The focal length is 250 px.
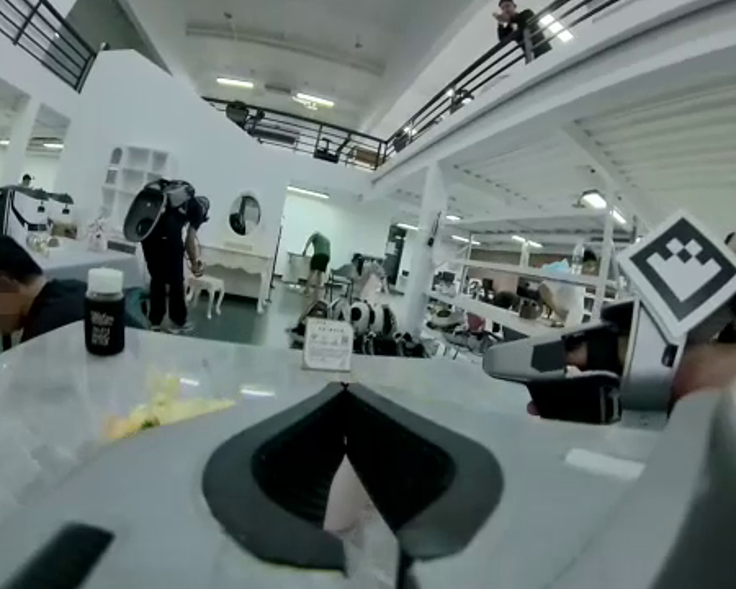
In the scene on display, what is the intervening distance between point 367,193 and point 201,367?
197.06 inches

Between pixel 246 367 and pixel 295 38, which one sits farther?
pixel 295 38

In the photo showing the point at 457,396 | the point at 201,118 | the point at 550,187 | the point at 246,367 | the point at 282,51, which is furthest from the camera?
the point at 282,51

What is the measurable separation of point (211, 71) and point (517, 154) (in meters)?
7.23

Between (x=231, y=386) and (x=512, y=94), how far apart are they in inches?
107.38

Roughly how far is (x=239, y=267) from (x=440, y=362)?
288.2 cm

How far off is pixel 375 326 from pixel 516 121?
2.58 meters

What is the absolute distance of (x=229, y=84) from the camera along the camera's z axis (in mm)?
4418

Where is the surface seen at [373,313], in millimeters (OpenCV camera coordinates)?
(73, 236, 3106)

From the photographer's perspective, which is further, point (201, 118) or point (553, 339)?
point (201, 118)

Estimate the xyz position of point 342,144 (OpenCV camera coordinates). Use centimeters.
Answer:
(-50.0, -318.2, 464.9)

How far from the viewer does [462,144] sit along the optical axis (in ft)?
7.79

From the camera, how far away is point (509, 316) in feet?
7.12

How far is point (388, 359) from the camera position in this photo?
0.72 m

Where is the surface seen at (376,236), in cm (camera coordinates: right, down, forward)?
(21.5, -131.7, 550.2)

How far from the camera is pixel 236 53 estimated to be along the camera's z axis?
3.73m

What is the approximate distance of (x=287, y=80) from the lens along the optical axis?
465.8 cm

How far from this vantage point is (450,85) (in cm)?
277.5

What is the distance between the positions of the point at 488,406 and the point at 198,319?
262.5 cm

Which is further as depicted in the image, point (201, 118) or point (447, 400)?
point (201, 118)

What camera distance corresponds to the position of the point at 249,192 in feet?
9.85

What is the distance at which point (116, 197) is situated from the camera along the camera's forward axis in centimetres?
217.1

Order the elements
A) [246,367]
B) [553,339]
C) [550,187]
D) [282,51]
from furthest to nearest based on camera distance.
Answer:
1. [282,51]
2. [550,187]
3. [246,367]
4. [553,339]
